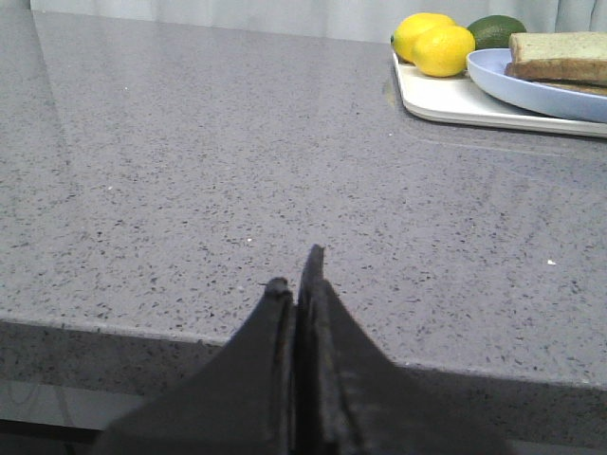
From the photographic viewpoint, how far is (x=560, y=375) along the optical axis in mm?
180

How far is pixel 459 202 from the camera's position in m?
0.29

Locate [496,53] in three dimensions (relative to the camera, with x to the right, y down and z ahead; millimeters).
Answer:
(222, -176, 541)

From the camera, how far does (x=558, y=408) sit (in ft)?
0.59

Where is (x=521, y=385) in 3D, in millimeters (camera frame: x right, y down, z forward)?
(83, 68, 179)

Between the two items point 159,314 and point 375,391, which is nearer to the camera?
point 375,391

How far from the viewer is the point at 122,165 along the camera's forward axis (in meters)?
0.31

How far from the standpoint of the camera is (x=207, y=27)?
2.445ft

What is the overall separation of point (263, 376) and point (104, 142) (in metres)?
0.31

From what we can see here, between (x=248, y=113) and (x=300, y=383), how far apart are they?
0.34m

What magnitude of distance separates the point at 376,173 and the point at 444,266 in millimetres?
105

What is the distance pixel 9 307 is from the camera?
193mm

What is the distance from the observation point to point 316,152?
35.1cm

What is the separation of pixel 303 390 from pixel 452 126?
36.8 cm

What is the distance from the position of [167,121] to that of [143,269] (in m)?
0.20

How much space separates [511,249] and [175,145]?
236mm

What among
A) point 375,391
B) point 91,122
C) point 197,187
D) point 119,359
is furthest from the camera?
point 91,122

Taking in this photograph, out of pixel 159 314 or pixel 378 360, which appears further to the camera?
pixel 159 314

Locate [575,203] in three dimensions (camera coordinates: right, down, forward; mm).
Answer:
(176, -2, 305)

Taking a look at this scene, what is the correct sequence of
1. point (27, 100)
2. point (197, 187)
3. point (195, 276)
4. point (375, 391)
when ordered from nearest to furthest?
point (375, 391), point (195, 276), point (197, 187), point (27, 100)

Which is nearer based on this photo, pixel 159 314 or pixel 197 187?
pixel 159 314

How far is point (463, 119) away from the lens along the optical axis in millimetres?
414

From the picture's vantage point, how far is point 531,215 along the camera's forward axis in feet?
0.94
